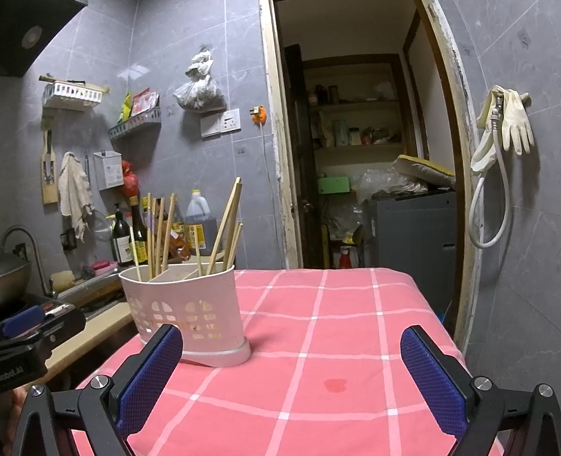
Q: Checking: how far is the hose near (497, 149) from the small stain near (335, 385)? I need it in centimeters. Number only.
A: 82.9
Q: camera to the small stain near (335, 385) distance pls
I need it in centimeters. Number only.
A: 24.5
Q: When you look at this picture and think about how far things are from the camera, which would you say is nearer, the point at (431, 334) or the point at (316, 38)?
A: point at (431, 334)
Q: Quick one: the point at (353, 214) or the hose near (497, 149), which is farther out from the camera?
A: point at (353, 214)
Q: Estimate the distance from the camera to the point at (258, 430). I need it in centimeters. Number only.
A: 19.4
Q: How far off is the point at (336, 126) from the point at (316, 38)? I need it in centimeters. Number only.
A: 84.2
